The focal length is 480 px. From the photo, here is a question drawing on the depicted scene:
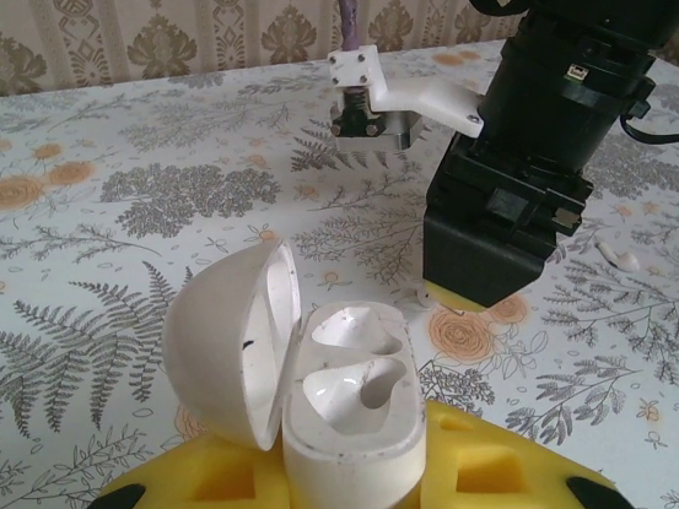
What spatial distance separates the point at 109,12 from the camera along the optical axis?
44.3cm

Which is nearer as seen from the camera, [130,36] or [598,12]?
[598,12]

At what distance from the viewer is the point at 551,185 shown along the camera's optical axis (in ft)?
0.651

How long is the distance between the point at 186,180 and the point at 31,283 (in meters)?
0.132

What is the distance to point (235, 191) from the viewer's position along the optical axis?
1.210ft

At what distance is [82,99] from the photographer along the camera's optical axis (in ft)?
1.472

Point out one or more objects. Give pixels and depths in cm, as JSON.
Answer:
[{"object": "charging case", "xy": [348, 437], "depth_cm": 6.1}]

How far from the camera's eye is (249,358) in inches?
2.57

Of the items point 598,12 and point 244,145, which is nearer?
point 598,12

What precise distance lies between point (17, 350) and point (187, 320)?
9.66 inches

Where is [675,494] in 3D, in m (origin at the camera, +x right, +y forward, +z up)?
(0.165, 0.231, -0.118)

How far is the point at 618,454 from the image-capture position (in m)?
0.243

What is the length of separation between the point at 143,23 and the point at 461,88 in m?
0.367

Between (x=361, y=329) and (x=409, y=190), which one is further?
(x=409, y=190)

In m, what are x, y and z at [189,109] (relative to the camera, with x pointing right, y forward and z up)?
(-0.142, 0.453, 0.137)

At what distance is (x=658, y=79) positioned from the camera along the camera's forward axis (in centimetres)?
63.6

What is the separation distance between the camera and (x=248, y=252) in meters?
0.082

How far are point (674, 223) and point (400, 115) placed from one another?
1.003 feet
